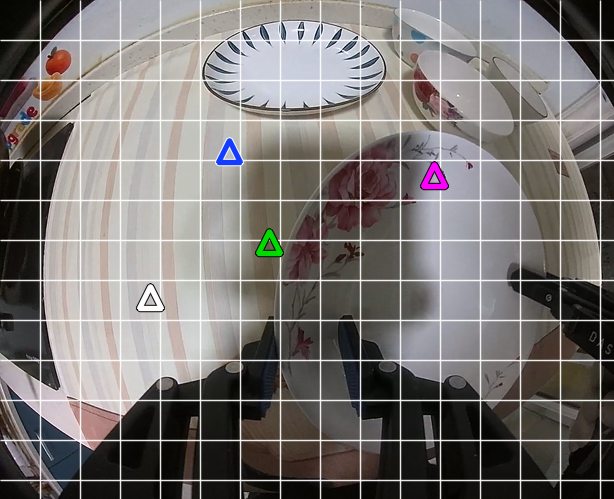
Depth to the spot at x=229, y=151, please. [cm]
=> 18.0
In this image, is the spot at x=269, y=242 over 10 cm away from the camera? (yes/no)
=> Yes
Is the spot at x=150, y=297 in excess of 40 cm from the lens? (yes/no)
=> No
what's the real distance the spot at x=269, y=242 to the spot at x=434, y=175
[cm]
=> 13.3
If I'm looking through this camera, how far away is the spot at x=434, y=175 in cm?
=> 14.4
